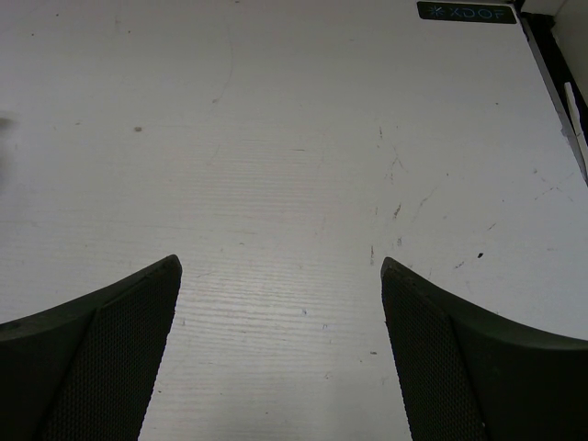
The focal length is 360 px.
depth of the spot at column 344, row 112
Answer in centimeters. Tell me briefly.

Looks like 33.3 centimeters.

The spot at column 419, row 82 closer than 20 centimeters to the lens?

No

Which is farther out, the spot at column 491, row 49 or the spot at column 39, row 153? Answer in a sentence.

The spot at column 491, row 49 is farther.

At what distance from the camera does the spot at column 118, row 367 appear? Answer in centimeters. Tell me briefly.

9.9 centimeters from the camera.

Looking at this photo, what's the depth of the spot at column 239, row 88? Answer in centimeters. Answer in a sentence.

I'd estimate 34.4 centimeters.

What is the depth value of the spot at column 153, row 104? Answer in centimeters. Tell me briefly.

Somewhere near 33.3 centimeters.

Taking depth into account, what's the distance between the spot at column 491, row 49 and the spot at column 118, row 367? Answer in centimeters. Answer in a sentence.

The distance is about 44.7 centimeters.

